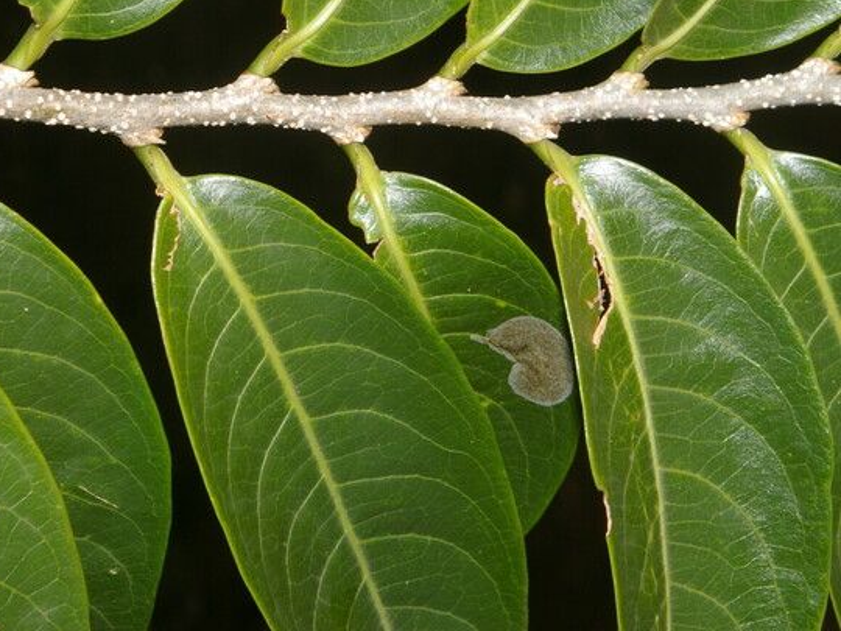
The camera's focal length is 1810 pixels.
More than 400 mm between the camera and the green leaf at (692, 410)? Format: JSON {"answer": false}
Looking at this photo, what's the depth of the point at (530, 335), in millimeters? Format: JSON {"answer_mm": 275}
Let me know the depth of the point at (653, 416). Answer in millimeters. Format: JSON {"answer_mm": 257}
